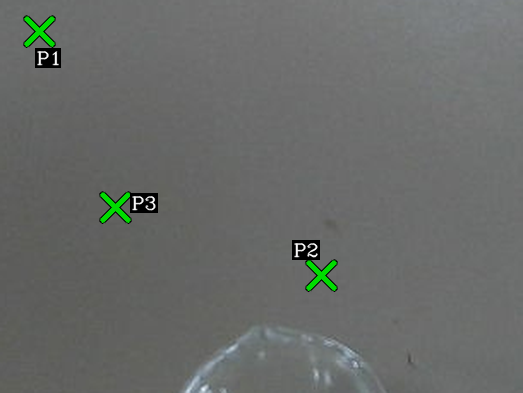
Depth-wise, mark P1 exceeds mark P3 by 70 mm.
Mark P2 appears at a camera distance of 274 mm.
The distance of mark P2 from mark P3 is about 83 mm.
